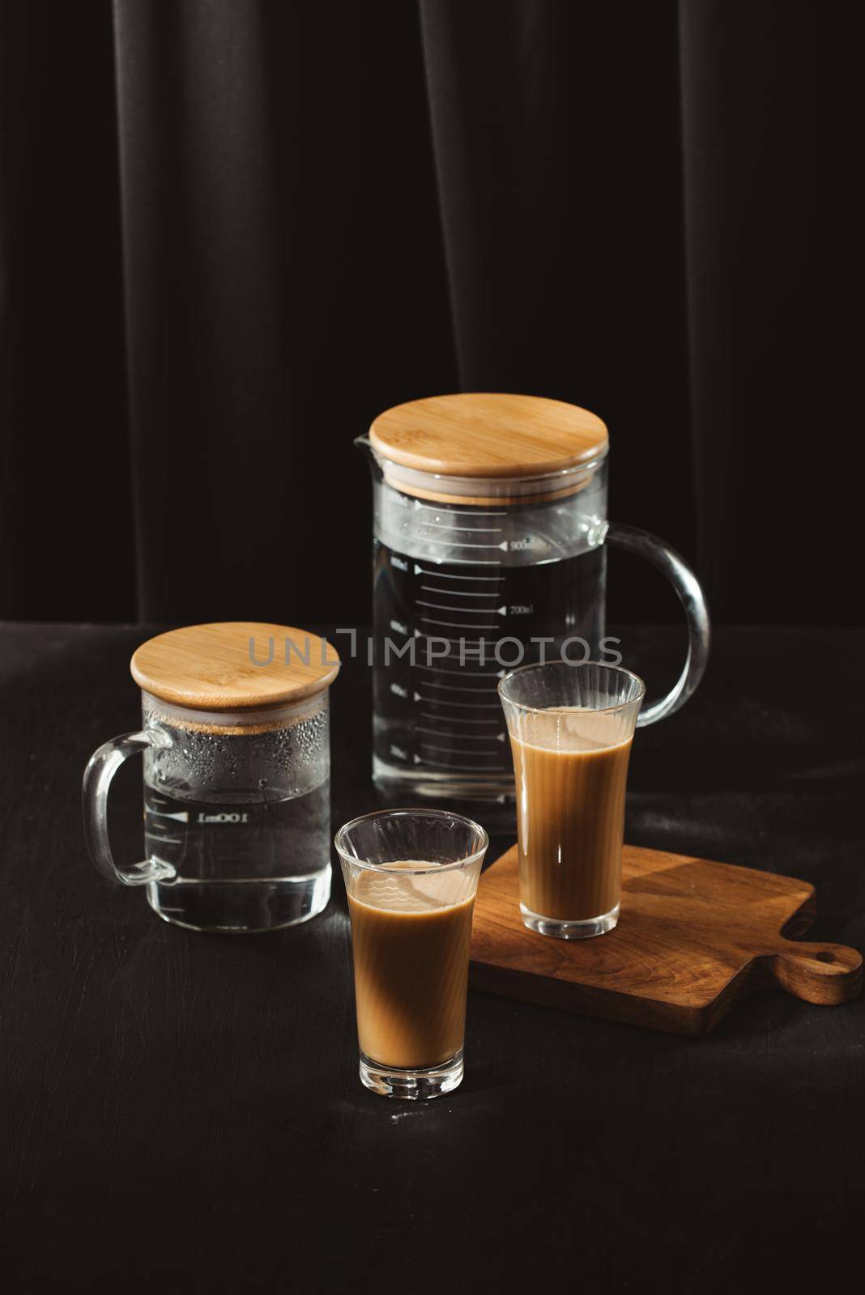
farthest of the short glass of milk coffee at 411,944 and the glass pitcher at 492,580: the glass pitcher
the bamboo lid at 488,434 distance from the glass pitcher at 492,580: 6.7 centimeters
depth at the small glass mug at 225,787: 104.5 centimeters
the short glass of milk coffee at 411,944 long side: 10.8 centimeters
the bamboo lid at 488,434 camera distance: 113.7 centimeters
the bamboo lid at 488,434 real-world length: 10.5 centimeters
